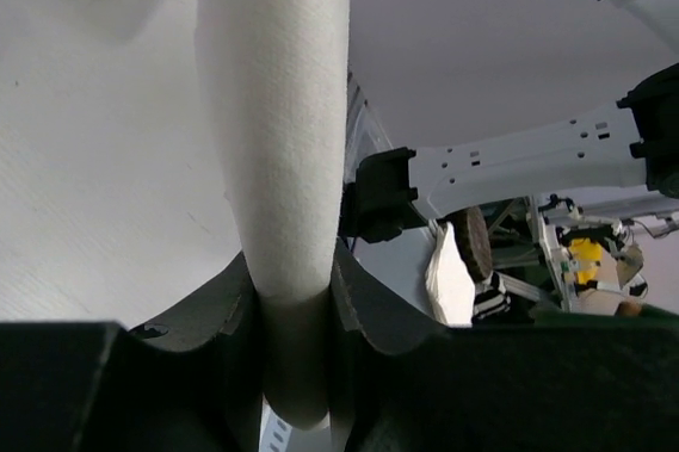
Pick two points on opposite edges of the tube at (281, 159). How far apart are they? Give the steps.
Physical size ≈ 2.4 cm
Edges: (221, 158), (343, 162)
Apparent size = √((343 - 221)² + (162 - 158)²) = 122 px
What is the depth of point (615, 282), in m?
2.826
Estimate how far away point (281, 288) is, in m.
0.098
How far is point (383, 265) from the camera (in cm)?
72.6
